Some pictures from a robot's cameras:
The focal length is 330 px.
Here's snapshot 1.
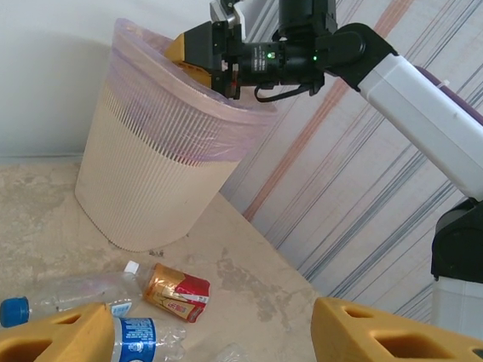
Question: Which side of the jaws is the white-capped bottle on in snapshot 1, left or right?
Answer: left

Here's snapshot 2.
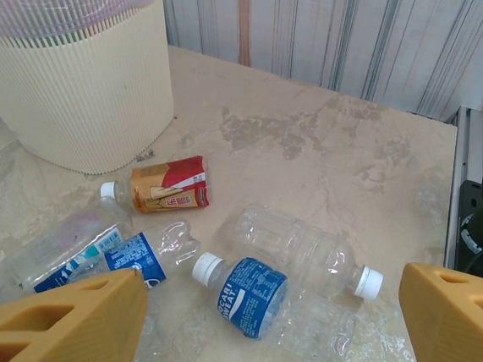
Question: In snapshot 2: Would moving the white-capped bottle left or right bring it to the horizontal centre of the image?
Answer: left

